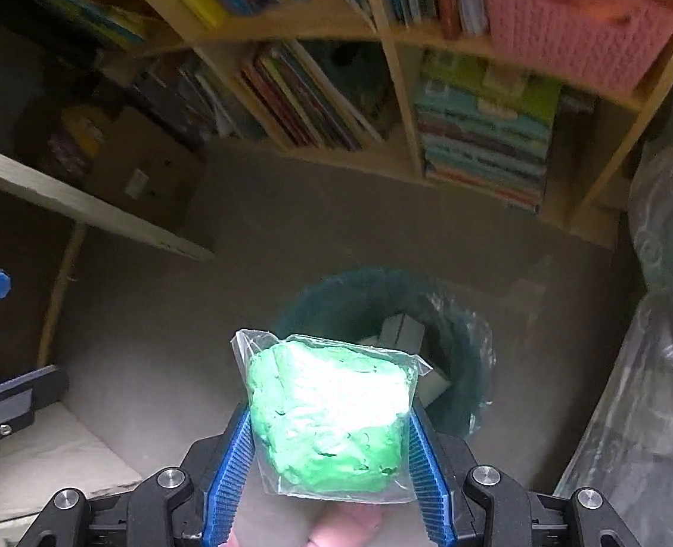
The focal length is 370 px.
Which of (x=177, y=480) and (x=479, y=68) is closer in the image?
(x=177, y=480)

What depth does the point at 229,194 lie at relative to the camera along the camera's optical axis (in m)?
0.819

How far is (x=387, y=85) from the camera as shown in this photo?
0.683 meters

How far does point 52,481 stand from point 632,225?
1151 mm

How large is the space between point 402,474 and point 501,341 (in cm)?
56.0

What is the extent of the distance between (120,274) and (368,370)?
0.951 metres

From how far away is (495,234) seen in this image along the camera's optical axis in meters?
0.635

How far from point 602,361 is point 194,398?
82.9 centimetres

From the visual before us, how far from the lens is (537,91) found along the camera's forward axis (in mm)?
405

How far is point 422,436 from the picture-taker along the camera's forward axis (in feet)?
0.302

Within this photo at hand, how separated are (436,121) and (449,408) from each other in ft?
1.328

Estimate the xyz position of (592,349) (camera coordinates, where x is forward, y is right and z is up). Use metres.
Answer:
(0.534, 0.463, -0.121)

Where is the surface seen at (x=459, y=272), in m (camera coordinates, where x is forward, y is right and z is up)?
(0.639, 0.222, 0.005)

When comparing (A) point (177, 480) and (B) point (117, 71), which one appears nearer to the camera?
(A) point (177, 480)

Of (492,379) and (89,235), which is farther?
(89,235)

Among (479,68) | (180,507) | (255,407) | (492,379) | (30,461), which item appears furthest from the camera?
(30,461)

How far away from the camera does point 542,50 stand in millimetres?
262

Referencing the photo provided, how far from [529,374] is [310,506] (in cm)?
48.2

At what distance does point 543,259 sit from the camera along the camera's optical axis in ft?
1.965

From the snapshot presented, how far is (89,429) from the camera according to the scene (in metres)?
0.782

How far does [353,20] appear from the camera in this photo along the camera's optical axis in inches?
13.87

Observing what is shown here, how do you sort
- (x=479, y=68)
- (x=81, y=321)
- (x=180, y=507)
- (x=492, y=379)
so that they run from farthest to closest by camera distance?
(x=81, y=321) > (x=479, y=68) > (x=492, y=379) > (x=180, y=507)

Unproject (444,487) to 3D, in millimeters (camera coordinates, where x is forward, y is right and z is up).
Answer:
(68, 24, -46)
